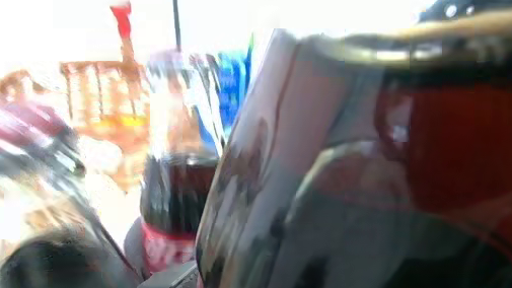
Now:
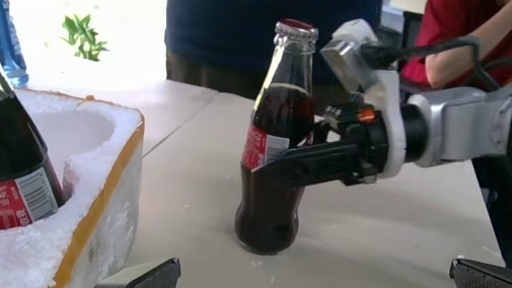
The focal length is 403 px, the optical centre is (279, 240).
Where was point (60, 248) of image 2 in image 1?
out of view
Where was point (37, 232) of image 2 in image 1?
out of view
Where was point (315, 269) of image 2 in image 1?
out of view
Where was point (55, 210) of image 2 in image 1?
out of view
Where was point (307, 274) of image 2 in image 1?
out of view
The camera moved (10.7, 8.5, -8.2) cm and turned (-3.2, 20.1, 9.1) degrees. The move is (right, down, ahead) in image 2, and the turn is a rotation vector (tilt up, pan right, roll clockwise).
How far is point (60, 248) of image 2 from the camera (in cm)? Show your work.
In image 1: out of view, so can't triangulate
Depth by eye ≈ 17.5 cm
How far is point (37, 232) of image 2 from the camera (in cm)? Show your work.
In image 1: out of view, so can't triangulate
Depth by eye ≈ 18.1 cm
